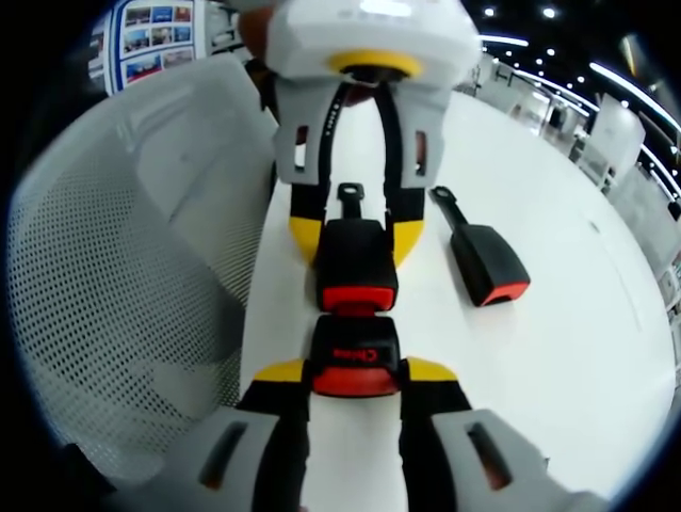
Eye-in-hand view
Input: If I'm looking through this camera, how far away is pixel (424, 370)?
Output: 3.4 inches.
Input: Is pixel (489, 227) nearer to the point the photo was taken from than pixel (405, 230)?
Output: Nope.
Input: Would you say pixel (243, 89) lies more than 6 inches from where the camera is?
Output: Yep.
